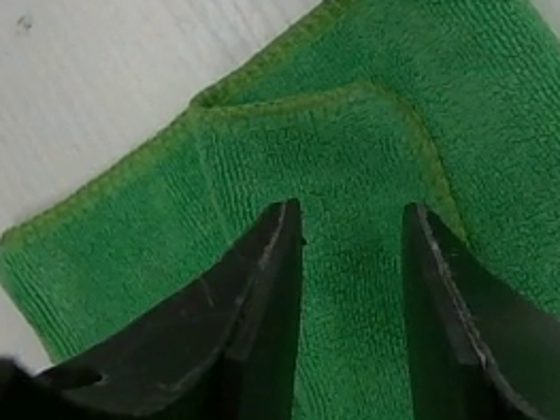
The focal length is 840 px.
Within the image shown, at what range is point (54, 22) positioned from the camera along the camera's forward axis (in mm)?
210

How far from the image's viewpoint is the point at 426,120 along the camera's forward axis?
0.575 ft

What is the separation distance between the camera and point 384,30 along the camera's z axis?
0.571 feet

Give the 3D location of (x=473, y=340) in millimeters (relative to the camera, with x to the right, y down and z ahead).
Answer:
(20, 13, 86)

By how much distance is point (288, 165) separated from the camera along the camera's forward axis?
188 mm

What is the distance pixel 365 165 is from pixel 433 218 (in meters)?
0.050

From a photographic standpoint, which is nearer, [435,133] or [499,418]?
[499,418]

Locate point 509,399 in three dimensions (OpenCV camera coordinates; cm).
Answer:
(1.7, 1.4, 6.3)

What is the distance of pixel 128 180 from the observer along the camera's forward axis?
208 millimetres

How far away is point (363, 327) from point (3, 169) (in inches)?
4.05

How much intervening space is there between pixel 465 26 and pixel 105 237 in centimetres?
10.4

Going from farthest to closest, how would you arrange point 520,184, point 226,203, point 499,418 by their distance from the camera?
point 226,203 > point 520,184 > point 499,418

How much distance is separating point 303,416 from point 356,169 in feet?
0.197

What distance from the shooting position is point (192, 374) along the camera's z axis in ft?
0.254

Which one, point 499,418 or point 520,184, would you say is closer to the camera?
point 499,418

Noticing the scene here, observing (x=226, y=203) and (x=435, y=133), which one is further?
(x=226, y=203)

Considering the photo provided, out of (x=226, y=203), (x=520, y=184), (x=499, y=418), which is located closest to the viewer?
(x=499, y=418)

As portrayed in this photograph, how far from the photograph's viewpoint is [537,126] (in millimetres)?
165

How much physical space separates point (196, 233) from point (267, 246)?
0.282 feet

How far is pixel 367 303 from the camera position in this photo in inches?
7.46

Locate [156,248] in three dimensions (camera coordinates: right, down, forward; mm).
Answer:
(-30, 9, 210)

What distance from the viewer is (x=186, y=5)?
0.197 metres

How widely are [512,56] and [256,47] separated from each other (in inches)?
2.38
